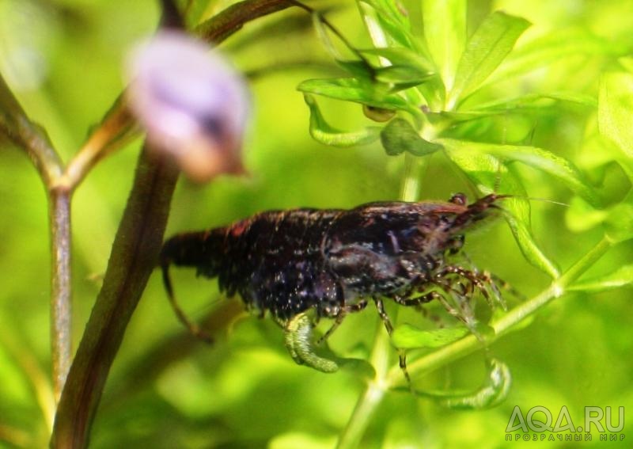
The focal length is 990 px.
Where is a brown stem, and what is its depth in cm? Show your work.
Position in the image: (61, 287)
Edges: (58, 401), (59, 188)
Apparent size = sqrt((59 - 58)**2 + (401 - 188)**2) = 213 px
Actual size ~ 1.5 cm
Distance = focal length * actual size / apparent size = 990 * 1.5 / 213 = 7.0 cm
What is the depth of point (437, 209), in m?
0.070
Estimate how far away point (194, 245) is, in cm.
8.3
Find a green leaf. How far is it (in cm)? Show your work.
Position in the image: (531, 161)
Edges: (439, 138), (597, 195)
Apparent size = sqrt((597 - 439)**2 + (195 - 138)**2) = 168 px
Actual size ~ 1.0 cm
Distance = focal length * actual size / apparent size = 990 * 1.0 / 168 = 5.9 cm
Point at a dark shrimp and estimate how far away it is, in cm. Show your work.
Position in the image: (339, 262)
Edges: (163, 274), (486, 274)
Apparent size = 486 - 163 = 323 px
Actual size ~ 2.3 cm
Distance = focal length * actual size / apparent size = 990 * 2.3 / 323 = 7.0 cm
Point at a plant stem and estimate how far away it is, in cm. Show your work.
Position in the image: (503, 320)
Edges: (391, 386), (611, 244)
Apparent size = sqrt((611 - 391)**2 + (386 - 244)**2) = 262 px
Actual size ~ 1.8 cm
Distance = focal length * actual size / apparent size = 990 * 1.8 / 262 = 6.8 cm
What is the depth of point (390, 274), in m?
0.071
